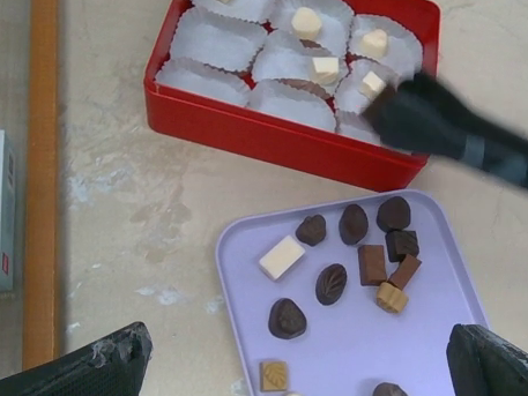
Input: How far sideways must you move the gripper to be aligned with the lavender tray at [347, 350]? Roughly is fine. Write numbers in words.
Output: Right by seventeen millimetres
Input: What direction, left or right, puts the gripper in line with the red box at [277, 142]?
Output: Left
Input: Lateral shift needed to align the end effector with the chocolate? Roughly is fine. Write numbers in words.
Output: Right by five millimetres
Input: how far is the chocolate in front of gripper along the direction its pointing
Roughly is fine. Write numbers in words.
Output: One hundred eighty millimetres
